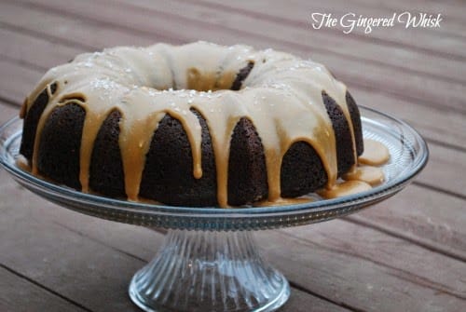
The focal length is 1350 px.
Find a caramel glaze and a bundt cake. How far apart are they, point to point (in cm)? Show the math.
Caramel glaze: at (203, 92), depth ≈ 98.1 cm
Bundt cake: at (193, 126), depth ≈ 94.5 cm
Offset in the image plane ≈ 2.6 cm
Depth offset = 98.1 - 94.5 = 3.6 cm
Total distance = sqrt(offset in the image plane^2 + depth offset^2) = sqrt(2.6^2 + 3.6^2) = 4.4 cm
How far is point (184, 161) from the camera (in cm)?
94.3
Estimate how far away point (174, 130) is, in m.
0.946
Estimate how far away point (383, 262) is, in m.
1.126
